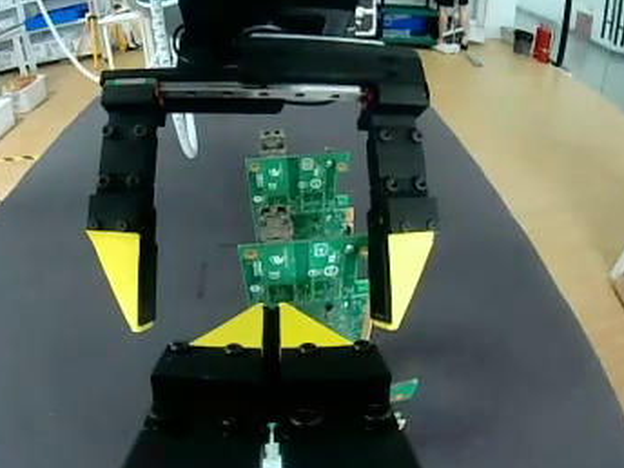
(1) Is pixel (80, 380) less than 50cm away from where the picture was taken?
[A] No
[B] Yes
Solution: B
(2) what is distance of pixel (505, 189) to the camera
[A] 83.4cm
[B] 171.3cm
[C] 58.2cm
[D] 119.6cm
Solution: B
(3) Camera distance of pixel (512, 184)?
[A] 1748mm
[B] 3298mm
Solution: A
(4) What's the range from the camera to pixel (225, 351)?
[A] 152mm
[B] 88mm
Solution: B
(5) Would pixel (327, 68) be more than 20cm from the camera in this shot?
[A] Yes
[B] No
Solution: B
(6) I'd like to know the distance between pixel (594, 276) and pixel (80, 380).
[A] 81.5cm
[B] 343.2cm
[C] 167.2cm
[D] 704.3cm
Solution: C
